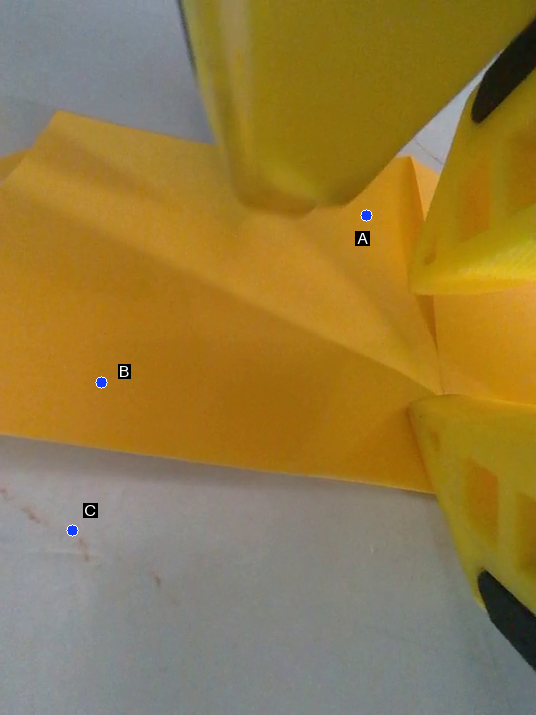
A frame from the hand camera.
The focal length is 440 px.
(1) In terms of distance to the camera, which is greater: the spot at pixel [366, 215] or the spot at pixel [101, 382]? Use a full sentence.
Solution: For the spot at pixel [366, 215] versus the spot at pixel [101, 382], the deeper object is the spot at pixel [366, 215].
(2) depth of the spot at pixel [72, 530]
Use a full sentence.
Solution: Judging by eye, the spot at pixel [72, 530] is 68 mm from the camera.
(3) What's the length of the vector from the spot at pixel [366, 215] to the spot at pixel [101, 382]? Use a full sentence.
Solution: In the real scene, the spot at pixel [366, 215] and the spot at pixel [101, 382] are separated by 86 mm, point to point.
